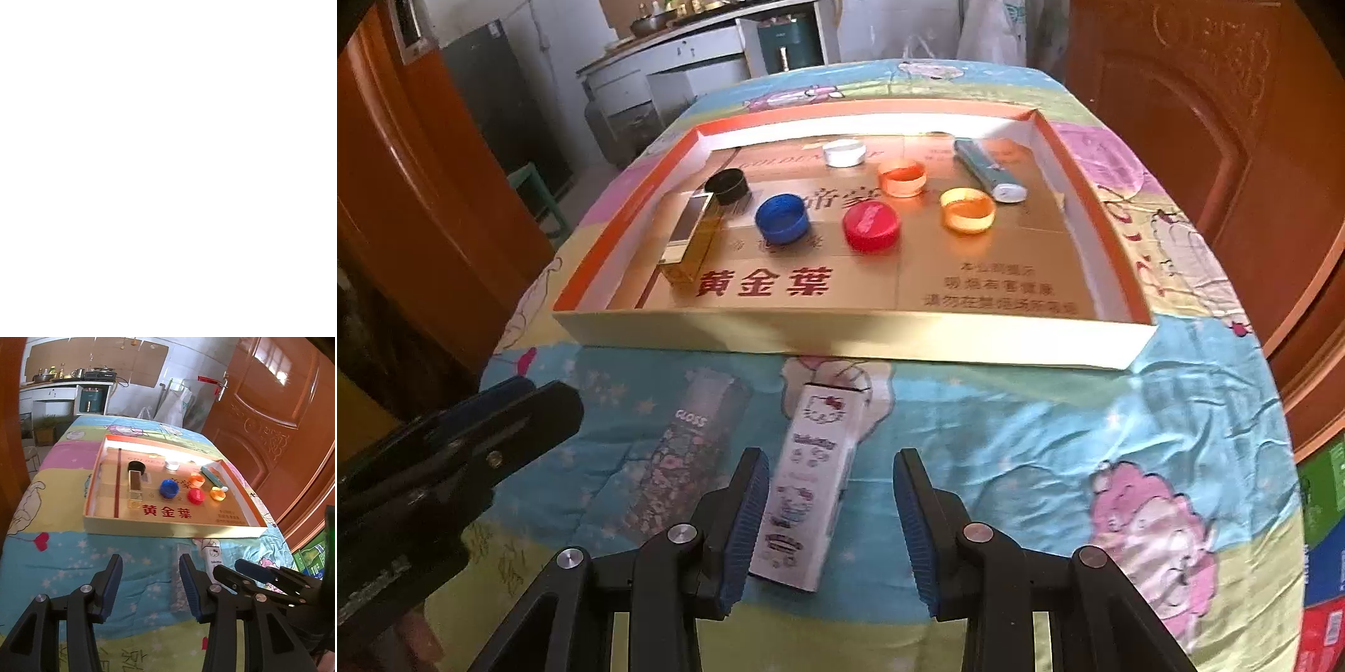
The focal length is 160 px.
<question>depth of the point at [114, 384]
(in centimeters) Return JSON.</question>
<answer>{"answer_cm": 140.4}</answer>
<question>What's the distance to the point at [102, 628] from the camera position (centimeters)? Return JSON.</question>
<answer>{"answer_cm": 10.2}</answer>
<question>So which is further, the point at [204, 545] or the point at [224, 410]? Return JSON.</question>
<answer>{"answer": "point at [224, 410]"}</answer>
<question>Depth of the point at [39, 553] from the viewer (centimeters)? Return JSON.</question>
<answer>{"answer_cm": 12.5}</answer>
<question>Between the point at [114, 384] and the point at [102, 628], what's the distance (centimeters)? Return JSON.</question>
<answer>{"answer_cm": 209.7}</answer>
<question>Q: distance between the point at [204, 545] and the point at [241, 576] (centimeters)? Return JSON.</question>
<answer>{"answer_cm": 8.2}</answer>
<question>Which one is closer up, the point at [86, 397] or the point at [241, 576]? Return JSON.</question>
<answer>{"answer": "point at [241, 576]"}</answer>
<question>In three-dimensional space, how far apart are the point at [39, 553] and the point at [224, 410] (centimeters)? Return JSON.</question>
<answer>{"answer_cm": 110.8}</answer>
